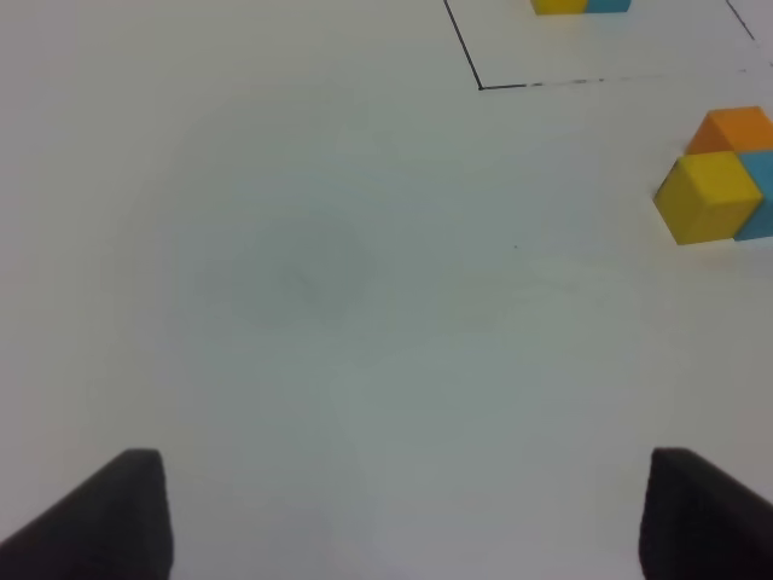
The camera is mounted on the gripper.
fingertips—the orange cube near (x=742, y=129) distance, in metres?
Approximately 0.414 m
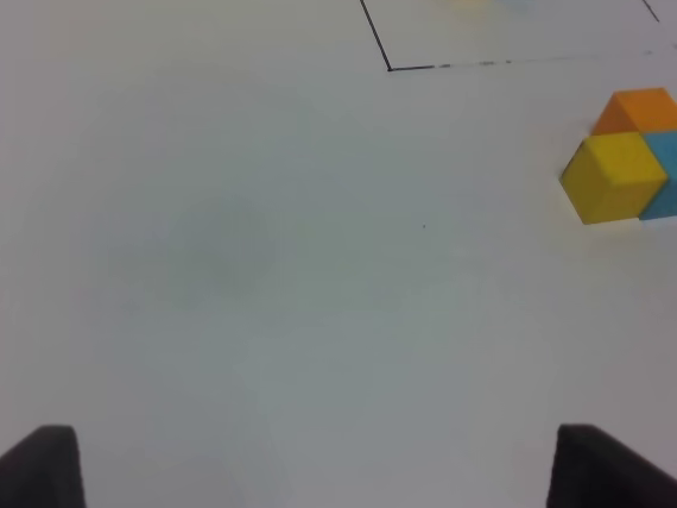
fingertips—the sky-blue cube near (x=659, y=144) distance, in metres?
Approximately 0.400 m
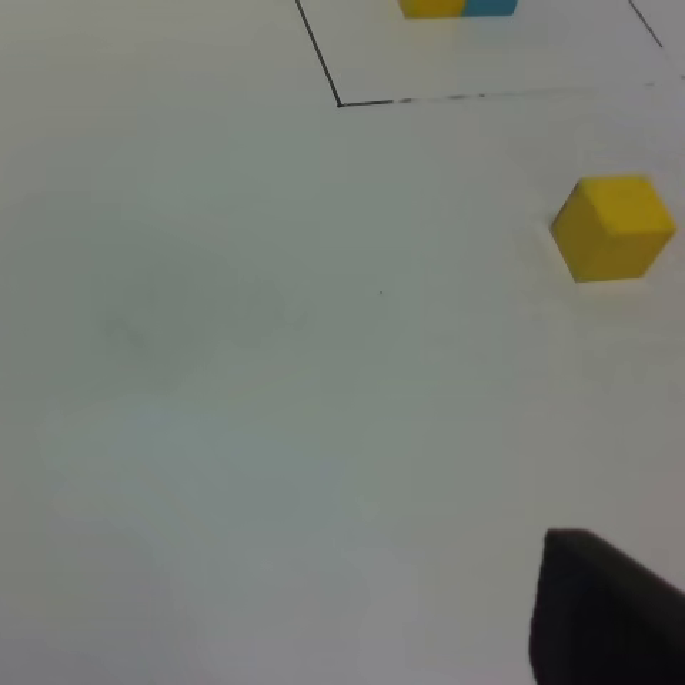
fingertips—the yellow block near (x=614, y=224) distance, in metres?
Approximately 0.374 m
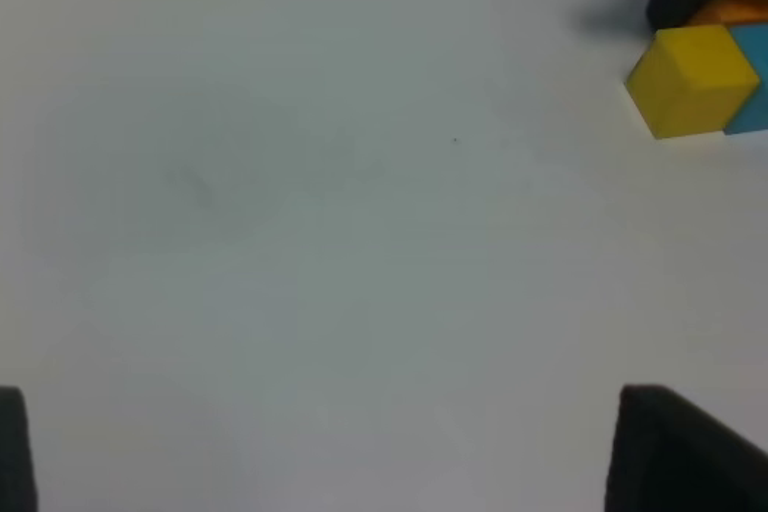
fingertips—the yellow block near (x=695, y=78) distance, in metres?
Approximately 0.371 m
